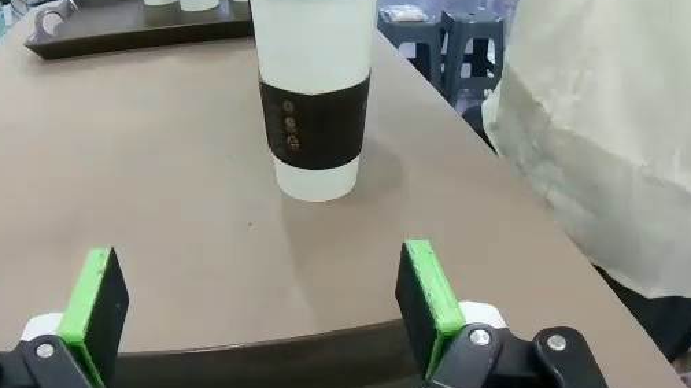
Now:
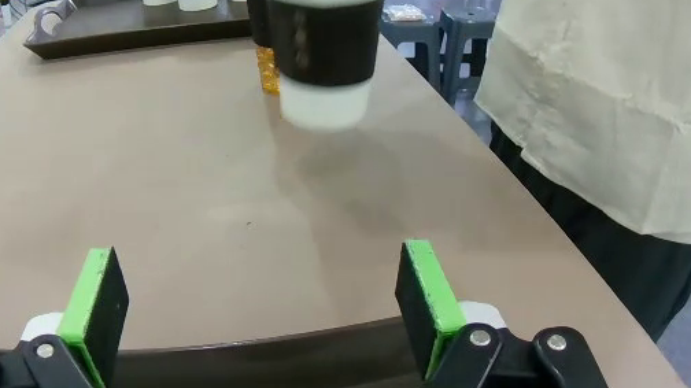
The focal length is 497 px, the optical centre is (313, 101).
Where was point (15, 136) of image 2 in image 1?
[16, 136]
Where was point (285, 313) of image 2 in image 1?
[287, 315]
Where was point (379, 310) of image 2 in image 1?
[379, 313]
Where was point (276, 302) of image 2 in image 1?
[277, 304]
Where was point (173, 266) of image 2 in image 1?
[174, 268]
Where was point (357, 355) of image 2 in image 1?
[358, 358]
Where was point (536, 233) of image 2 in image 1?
[538, 235]
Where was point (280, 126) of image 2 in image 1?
hidden
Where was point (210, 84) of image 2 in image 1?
[211, 84]
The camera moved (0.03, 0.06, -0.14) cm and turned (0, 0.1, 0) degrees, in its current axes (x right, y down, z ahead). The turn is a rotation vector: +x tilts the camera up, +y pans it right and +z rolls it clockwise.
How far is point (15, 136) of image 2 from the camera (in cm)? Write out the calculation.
Same point in image 1: (16, 136)
Lens distortion: too large to triangulate
Estimated depth ≈ 43.5 cm
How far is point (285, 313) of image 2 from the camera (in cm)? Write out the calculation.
Same point in image 1: (287, 315)
Lens distortion: too large to triangulate
Estimated depth ≈ 25.7 cm
